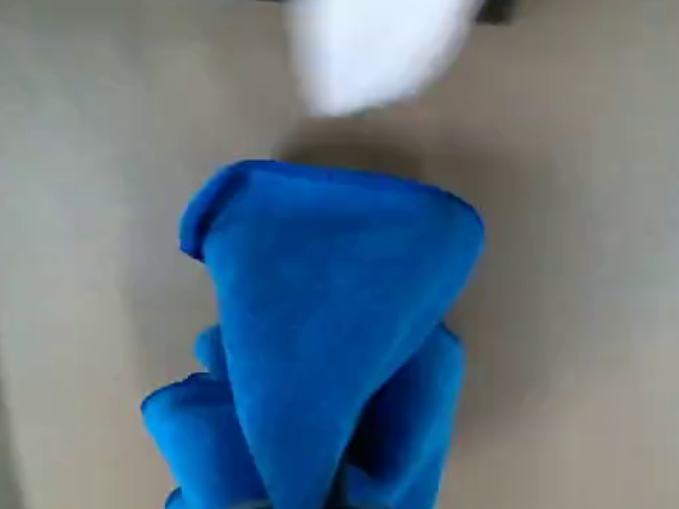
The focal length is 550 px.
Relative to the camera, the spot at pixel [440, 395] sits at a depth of 171 mm.
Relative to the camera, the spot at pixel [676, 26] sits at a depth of 198 mm.
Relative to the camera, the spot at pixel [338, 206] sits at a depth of 168 mm.
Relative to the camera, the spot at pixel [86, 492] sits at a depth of 321 mm.
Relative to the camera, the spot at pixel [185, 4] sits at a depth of 223 mm.
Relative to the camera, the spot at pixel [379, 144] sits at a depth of 229 mm.
